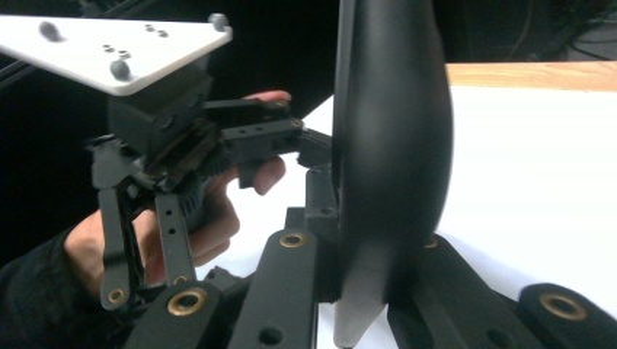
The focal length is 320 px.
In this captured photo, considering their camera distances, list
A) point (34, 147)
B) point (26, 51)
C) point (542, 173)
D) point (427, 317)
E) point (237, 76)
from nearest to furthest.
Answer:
point (427, 317) < point (26, 51) < point (542, 173) < point (34, 147) < point (237, 76)

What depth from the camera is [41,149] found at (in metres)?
0.834

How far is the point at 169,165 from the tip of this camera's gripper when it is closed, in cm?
9.2

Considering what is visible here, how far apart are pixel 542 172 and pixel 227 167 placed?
0.929ft

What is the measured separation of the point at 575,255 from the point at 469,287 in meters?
0.233

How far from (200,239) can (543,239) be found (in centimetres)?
25.5

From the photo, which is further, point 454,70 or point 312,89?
point 312,89

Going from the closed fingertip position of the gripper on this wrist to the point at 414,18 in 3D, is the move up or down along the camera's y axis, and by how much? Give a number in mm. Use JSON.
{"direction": "up", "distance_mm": 28}

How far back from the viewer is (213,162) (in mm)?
172

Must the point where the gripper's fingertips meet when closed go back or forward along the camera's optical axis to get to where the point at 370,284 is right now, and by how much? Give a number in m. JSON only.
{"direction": "back", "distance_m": 0.048}

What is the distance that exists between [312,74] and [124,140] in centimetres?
123.0

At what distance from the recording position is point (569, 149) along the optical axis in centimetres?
29.4

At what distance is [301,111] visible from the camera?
132.9cm

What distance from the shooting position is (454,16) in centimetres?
135.2

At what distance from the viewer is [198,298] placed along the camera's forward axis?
0.190 ft

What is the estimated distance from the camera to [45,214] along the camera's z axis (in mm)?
880

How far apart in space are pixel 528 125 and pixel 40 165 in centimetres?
108.2

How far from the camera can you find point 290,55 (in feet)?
4.047

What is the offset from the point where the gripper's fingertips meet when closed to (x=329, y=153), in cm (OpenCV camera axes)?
(0.4, -1.9, 7.6)

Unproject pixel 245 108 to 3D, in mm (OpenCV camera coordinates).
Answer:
(-41, -43, 208)

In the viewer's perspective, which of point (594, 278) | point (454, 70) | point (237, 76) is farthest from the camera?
point (237, 76)

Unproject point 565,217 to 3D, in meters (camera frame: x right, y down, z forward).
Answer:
(0.204, 0.035, 0.248)

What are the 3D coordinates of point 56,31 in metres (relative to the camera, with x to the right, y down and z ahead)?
(-0.106, -0.060, 0.132)

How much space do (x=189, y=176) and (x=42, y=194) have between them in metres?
0.965

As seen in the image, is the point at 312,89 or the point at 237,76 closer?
the point at 237,76

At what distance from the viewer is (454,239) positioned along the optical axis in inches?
10.95
